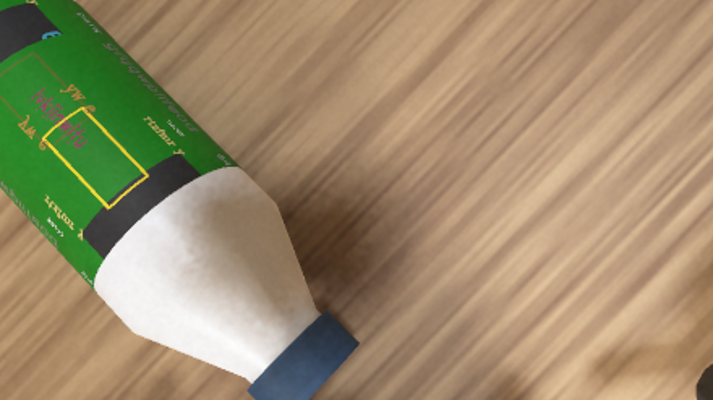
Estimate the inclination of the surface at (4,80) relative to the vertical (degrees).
83 degrees
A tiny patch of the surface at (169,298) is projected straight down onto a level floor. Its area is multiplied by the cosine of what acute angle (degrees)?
26 degrees
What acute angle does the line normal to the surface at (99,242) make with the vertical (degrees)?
17 degrees
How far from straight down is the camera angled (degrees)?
9 degrees
